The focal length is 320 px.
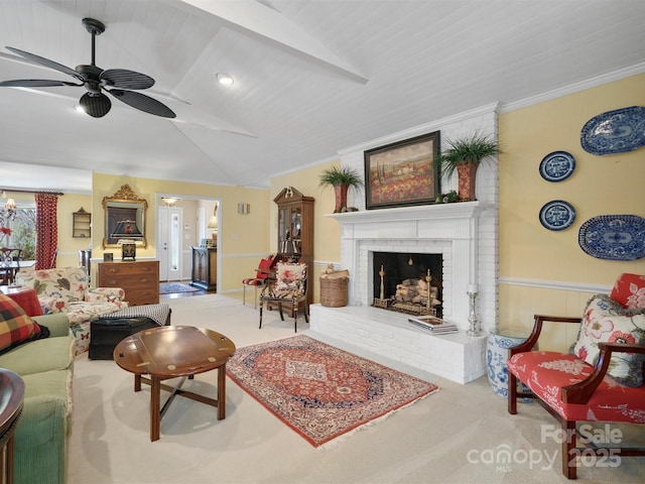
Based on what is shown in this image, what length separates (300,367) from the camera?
314cm

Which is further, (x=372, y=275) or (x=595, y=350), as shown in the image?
(x=372, y=275)

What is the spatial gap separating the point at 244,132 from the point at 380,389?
412cm

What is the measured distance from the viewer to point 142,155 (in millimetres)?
5840

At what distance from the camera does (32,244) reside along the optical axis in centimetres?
852

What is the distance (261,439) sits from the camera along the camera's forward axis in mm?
2053

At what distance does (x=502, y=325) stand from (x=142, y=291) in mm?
5787

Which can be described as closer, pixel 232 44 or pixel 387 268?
pixel 232 44

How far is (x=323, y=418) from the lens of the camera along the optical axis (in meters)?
2.26

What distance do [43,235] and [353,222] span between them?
833 cm

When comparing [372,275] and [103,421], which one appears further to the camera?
[372,275]

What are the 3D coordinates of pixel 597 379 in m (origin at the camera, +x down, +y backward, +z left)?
(0.75, -1.76, -1.49)

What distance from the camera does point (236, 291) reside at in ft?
25.1

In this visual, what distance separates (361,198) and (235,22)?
262cm

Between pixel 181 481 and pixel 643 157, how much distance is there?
3682 mm

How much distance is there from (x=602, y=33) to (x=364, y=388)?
3.14 meters

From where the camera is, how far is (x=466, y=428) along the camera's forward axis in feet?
7.13

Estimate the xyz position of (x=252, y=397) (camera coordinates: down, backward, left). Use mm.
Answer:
(1235, -2576, 556)

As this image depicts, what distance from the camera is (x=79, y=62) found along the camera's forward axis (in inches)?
140

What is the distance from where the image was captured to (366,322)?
376cm

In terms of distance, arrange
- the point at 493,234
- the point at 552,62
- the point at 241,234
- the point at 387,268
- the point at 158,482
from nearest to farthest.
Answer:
the point at 158,482 → the point at 552,62 → the point at 493,234 → the point at 387,268 → the point at 241,234

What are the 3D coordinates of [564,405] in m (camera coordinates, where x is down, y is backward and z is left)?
(0.90, -1.78, -1.33)

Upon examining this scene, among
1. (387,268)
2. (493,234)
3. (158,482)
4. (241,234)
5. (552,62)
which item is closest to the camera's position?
(158,482)
